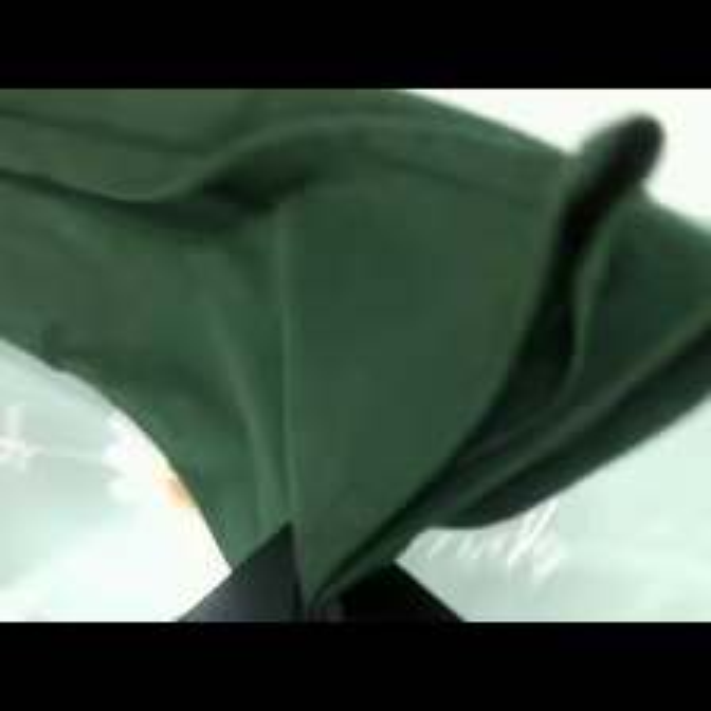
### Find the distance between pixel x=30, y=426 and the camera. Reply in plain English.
Measured from the camera, pixel x=30, y=426 is 46.3 cm away.

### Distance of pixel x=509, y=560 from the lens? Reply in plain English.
Measured from the camera, pixel x=509, y=560 is 32.2 cm away.

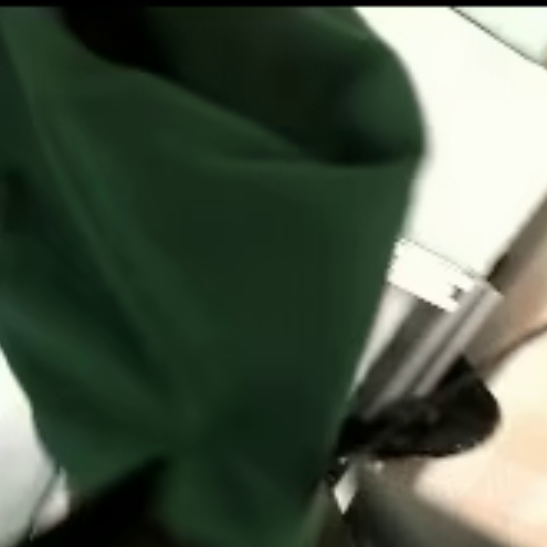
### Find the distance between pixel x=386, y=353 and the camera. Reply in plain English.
Measured from the camera, pixel x=386, y=353 is 44.9 cm away.

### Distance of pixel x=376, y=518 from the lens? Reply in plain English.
Measured from the camera, pixel x=376, y=518 is 15.8 cm away.

